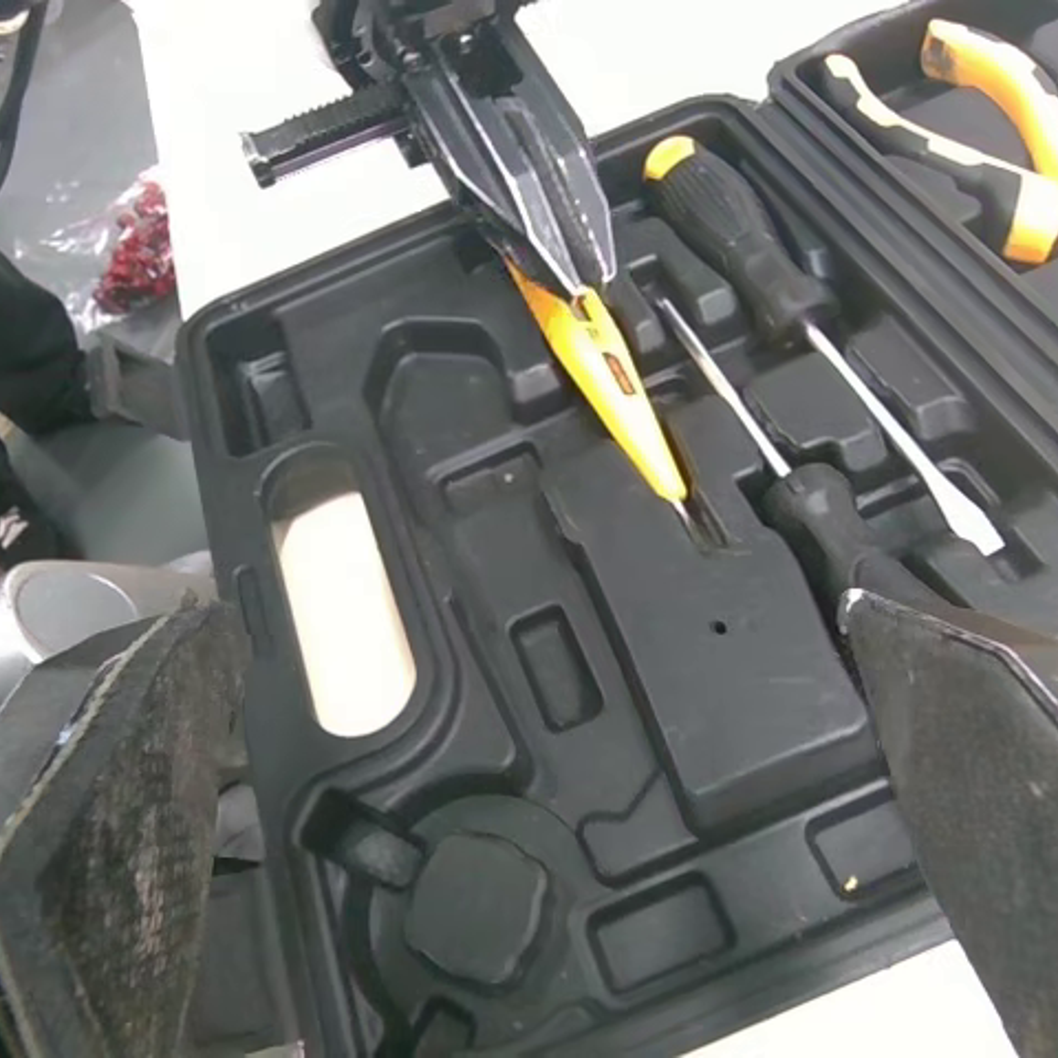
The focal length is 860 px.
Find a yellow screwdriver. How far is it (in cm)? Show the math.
Pixel: (631, 415)
Edge pixels: (583, 392), (634, 362)
Span in the image = sqrt((634 - 583)^2 + (392 - 362)^2) = 59 px
Physical span ≈ 1.6 cm
Depth = focal length * physical span / span in the image = 860 * 1.6 / 59 = 23.3 cm
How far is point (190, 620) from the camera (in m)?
0.09
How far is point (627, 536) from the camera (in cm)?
19.8
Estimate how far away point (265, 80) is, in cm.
38.7
